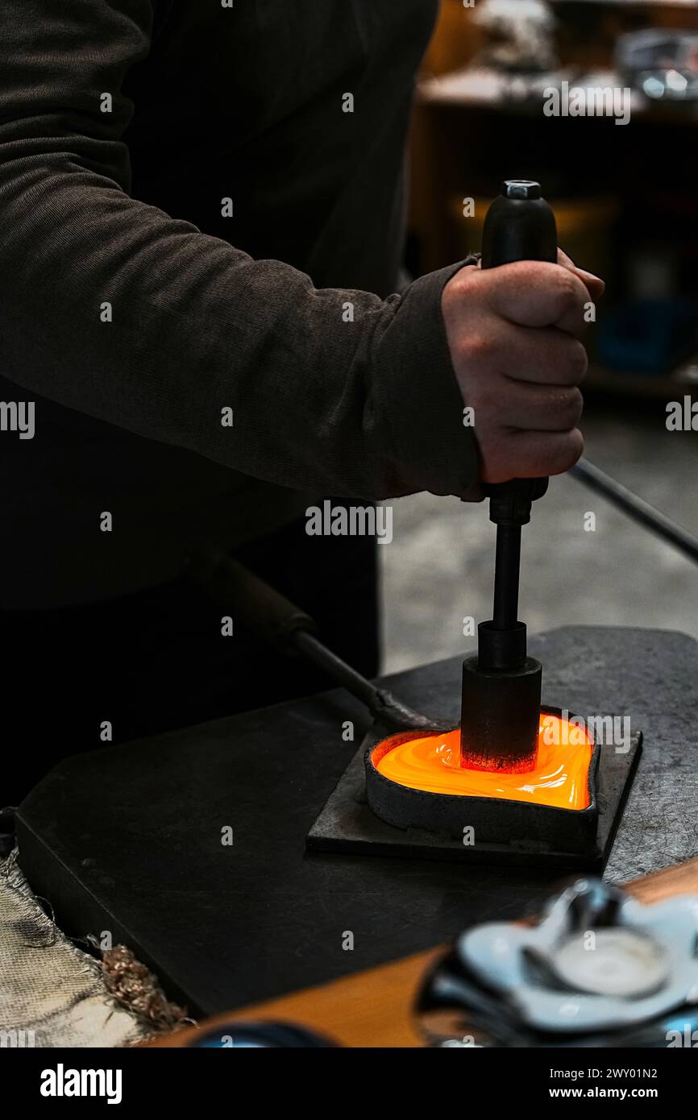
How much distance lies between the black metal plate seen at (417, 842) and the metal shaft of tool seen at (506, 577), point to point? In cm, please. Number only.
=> 9.7
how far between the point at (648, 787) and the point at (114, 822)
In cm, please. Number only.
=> 19.6
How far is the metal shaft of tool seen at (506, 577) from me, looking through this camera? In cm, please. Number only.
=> 71.5
